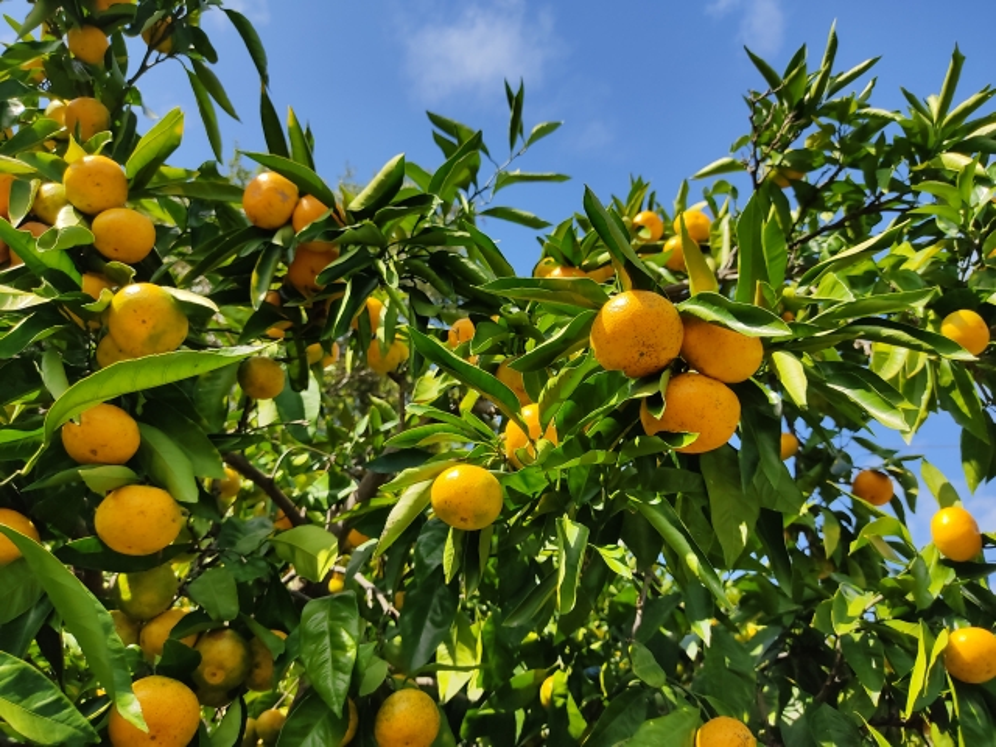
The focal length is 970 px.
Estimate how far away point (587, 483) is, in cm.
62.1
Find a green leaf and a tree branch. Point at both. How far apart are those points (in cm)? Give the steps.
Green leaf: pixel (735, 315), depth: about 55.0 cm
Tree branch: pixel (265, 486), depth: about 93.5 cm
Offset in the image plane: about 38.6 cm
Depth offset = 93.5 - 55.0 = 38.5 cm
Distance = sqrt(offset in the image plane^2 + depth offset^2) = sqrt(38.6^2 + 38.5^2) = 54.5 cm
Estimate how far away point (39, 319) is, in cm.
67.9
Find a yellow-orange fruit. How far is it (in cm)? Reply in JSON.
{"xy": [696, 413], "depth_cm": 56.6}
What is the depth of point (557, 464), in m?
0.599
